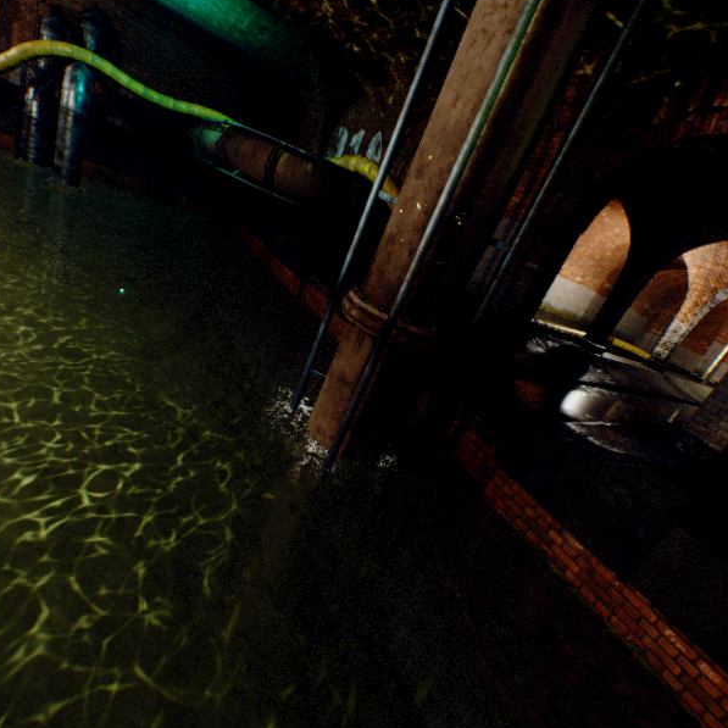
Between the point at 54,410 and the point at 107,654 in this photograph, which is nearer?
the point at 107,654

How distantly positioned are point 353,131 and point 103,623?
14.3 m

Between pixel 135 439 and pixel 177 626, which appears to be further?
pixel 135 439

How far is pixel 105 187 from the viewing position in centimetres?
1406

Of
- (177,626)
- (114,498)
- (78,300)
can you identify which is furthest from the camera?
(78,300)

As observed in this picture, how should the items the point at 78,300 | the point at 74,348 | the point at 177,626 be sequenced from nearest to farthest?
the point at 177,626, the point at 74,348, the point at 78,300

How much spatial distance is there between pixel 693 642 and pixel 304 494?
375cm

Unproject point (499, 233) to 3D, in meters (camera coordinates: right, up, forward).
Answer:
(2.63, 2.56, 7.67)

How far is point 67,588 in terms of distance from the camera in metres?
5.88

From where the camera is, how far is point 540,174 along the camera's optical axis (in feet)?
22.9

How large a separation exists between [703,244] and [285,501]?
12.0 metres

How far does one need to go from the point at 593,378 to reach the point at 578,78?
6.17 meters

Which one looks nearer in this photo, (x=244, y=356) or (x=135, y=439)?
(x=135, y=439)

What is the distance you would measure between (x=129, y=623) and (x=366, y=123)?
13.8 m

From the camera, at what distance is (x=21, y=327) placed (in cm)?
1138

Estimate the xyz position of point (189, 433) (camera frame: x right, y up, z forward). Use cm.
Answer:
(-436, -172, 965)

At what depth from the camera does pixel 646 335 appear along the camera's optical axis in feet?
75.4

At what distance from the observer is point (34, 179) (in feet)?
40.5

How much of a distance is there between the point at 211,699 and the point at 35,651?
2.42 metres

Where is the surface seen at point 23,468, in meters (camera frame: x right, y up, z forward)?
(-6.56, -2.01, 7.41)

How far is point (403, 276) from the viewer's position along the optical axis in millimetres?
3742

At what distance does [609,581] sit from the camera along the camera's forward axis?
3.76 m

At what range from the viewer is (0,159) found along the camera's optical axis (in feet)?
40.7
